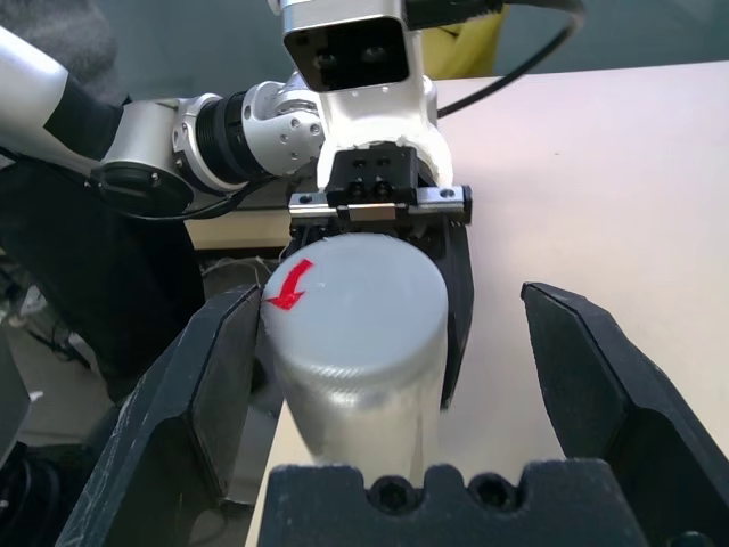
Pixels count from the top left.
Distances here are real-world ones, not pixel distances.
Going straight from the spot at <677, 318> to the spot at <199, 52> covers 144.7cm.
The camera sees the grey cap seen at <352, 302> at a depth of 11.9cm.
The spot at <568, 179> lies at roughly 45.3cm from the camera.
